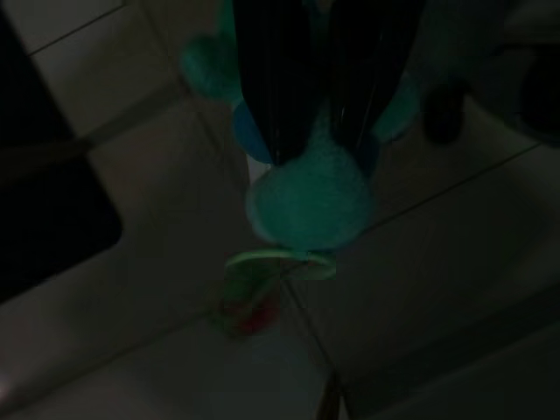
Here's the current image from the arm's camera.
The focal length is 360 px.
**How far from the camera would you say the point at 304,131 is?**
Approximately 3.4 inches.

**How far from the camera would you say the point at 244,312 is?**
Approximately 25.3 inches.

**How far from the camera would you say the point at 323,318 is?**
Approximately 25.6 inches.

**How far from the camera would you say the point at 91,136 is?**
Approximately 26.0 inches.

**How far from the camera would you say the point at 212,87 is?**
Approximately 3.7 inches.

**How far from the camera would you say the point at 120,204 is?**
Approximately 26.4 inches.

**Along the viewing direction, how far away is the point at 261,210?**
Approximately 4.1 inches.

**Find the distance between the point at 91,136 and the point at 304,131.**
Approximately 27.1 inches.

